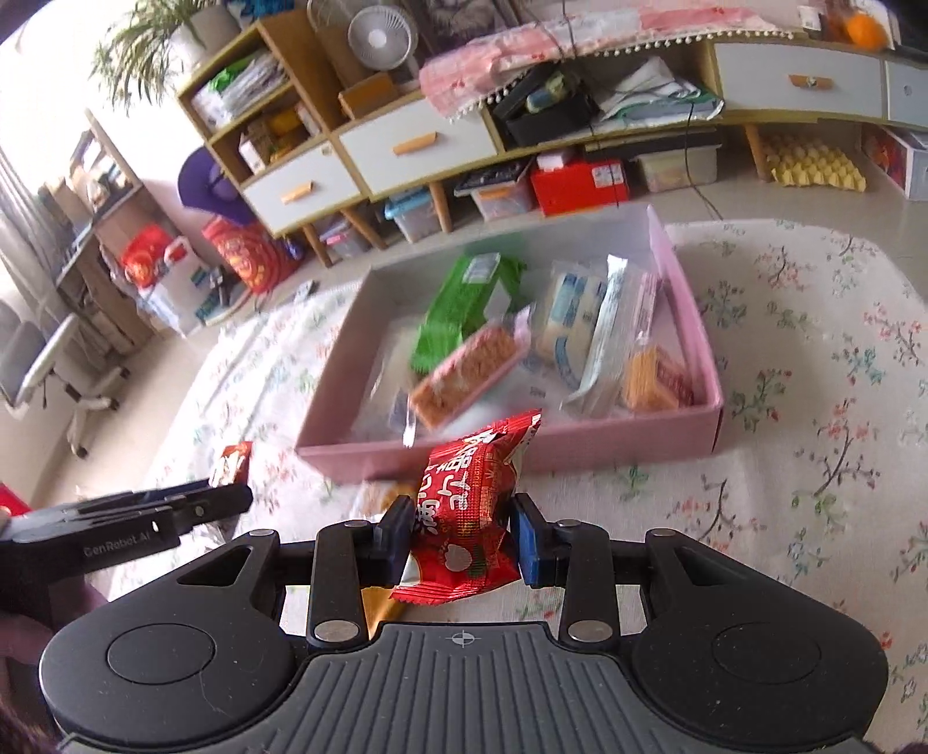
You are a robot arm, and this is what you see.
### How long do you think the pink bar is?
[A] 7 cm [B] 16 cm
A

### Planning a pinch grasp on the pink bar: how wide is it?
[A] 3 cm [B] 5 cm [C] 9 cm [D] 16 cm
A

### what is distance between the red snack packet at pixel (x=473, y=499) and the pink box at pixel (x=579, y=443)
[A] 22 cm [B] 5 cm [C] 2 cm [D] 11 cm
D

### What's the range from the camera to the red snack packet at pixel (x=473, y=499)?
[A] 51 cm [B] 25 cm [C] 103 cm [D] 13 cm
D

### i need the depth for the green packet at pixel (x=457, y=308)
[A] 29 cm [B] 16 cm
A

